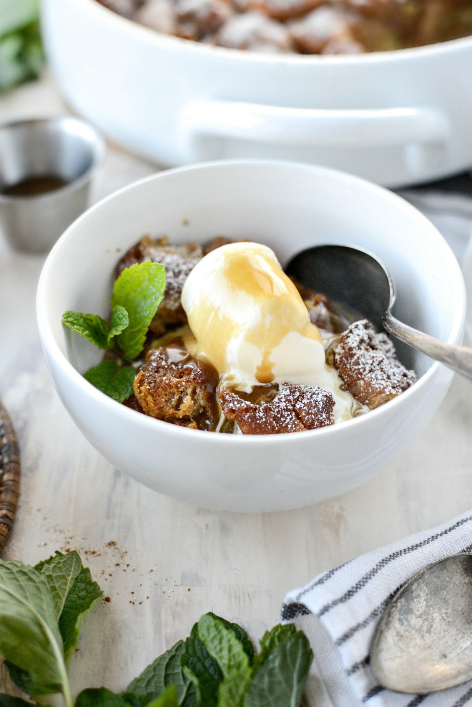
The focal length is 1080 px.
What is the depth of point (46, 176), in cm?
51.0
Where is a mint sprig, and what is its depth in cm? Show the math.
Position in the image: (122, 325)
Edges: (102, 390), (141, 263)
Span in the image = √((141 - 102)² + (390 - 263)²) = 133 px
Physical span ≈ 4.6 cm
Distance = focal length · physical span / span in the image = 1080 · 4.6 / 133 = 37.4 cm
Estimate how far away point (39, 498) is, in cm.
37.2
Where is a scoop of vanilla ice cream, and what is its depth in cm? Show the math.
Position in the image: (255, 321)
Edges: (200, 261), (342, 416)
Span in the image = √((342 - 200)² + (416 - 261)²) = 210 px
Physical span ≈ 7.1 cm
Distance = focal length · physical span / span in the image = 1080 · 7.1 / 210 = 36.5 cm
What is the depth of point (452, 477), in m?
0.381
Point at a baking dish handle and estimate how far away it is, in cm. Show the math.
Position in the image: (309, 126)
Edges: (179, 126), (447, 128)
Span in the image = √((447 - 179)² + (128 - 126)²) = 268 px
Physical span ≈ 10.6 cm
Distance = focal length · physical span / span in the image = 1080 · 10.6 / 268 = 42.7 cm
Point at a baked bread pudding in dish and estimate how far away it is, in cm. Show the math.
Position in the image: (244, 346)
Edges: (66, 315), (411, 383)
Span in the image = √((411 - 66)² + (383 - 315)²) = 352 px
Physical span ≈ 11.9 cm
Distance = focal length · physical span / span in the image = 1080 · 11.9 / 352 = 36.5 cm
